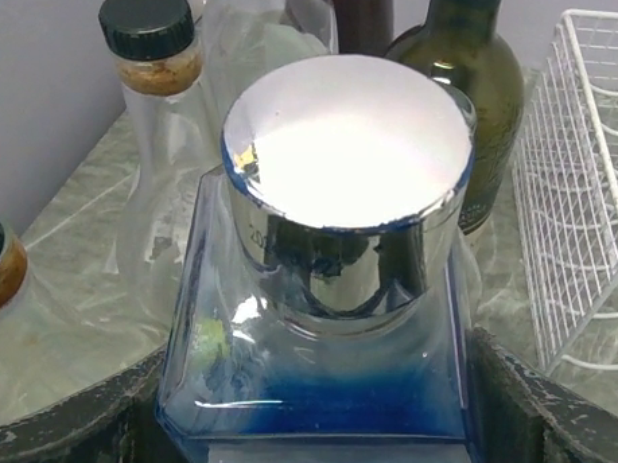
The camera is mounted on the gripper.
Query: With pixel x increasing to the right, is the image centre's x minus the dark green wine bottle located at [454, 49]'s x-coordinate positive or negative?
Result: negative
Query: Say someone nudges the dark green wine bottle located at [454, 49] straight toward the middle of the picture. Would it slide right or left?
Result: left
